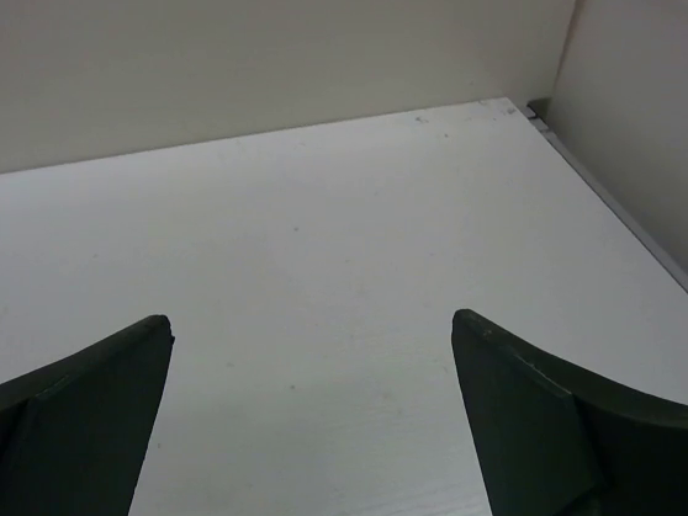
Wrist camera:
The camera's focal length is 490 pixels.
> Compared with the spot at pixel (248,64), is the spot at pixel (169,240) farther from the camera?
(a) No (b) Yes
(a) No
> From the camera, how far is the spot at pixel (682,12)?
(a) 38 centimeters (b) 18 centimeters
(a) 38 centimeters
> The spot at pixel (204,163) farther than the spot at pixel (303,376) by?
(a) 2 centimeters (b) 4 centimeters (c) 18 centimeters (d) 9 centimeters
(c) 18 centimeters
> Between the spot at pixel (474,241) and the spot at pixel (181,346), which is further from where the shot was taken?
(a) the spot at pixel (181,346) (b) the spot at pixel (474,241)
(b) the spot at pixel (474,241)
> How distant is the spot at pixel (474,241) from the spot at pixel (248,64)?
(a) 51 centimeters (b) 92 centimeters (c) 29 centimeters
(c) 29 centimeters
